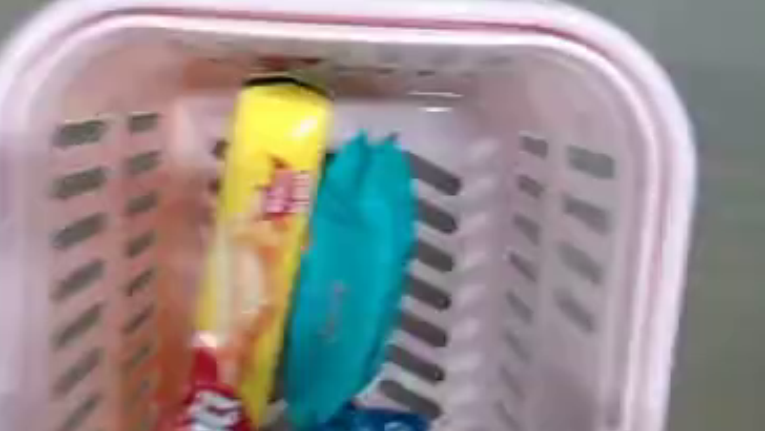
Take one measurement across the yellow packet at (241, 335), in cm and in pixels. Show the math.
Real size: about 3.1 cm
Edge pixels: (196, 326), (280, 344)
Size in the image = sqrt((280 - 196)^2 + (344 - 326)^2) = 86 px
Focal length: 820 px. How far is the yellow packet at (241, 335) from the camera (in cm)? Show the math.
Depth = focal length * real size / size in the image = 820 * 3.1 / 86 = 29.6 cm
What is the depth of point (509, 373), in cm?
34.8
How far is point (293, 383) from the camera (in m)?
0.342
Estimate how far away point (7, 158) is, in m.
0.228
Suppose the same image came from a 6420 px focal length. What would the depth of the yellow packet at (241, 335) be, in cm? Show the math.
Depth = focal length * real size / size in the image = 6420 * 3.1 / 86 = 231.4 cm
